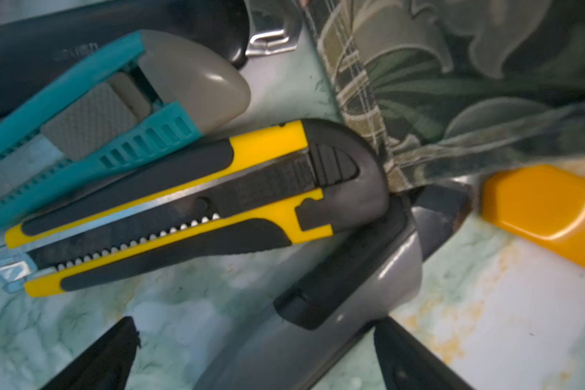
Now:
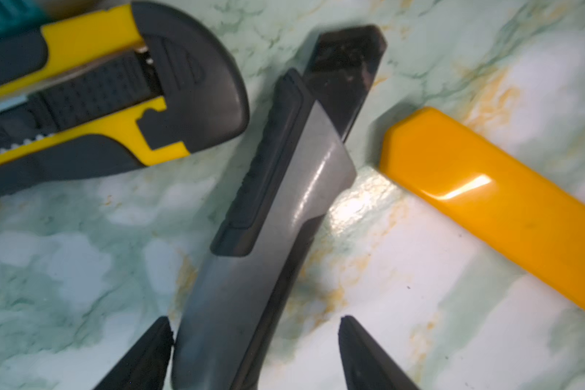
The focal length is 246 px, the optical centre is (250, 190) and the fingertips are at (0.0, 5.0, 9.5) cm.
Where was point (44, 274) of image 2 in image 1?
[172, 338]
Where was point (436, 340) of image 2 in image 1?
out of view
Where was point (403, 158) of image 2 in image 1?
[509, 208]
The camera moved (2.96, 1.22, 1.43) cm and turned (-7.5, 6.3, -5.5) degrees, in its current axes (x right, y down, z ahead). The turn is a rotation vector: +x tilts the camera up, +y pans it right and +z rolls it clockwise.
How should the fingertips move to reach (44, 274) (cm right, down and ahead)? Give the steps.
Match in image 1: (172, 338)
Lens distortion: small
With the camera's turn undone = (172, 338) rotated by (7.5, -6.3, 5.5) degrees = (135, 293)
Disparity in x = 135 - 44 = 91 px
Pixels from centre = 135 - 250 = -115 px
Depth = (focal length * move right - pixels from centre * move ahead) / disparity = (246 * 2.96 - (-115) * 1.43) / 91 = (728.16 - (-164.45)) / 91 = 892.61 / 91 = 9.8 cm
Right of the camera ~ -8.3 cm
Down from the camera ~ 3.1 cm
Offset = (right, down, depth) - fingertips = (-8.3, 3.1, 9.8) - (0.0, 5.0, 9.5) = (-8.3, -1.9, 0.3) cm
Between the fingers? no
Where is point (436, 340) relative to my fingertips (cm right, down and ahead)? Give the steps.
Match in image 1: out of view, so can't triangulate
Depth by eye ~ 11.0 cm
Right of the camera ~ 8.3 cm
Down from the camera ~ 6.3 cm
Offset = (right, down, depth) - fingertips = (8.3, 6.3, 11.0) - (0.0, 5.0, 9.5) = (8.3, 1.3, 1.5) cm
Between the fingers? no
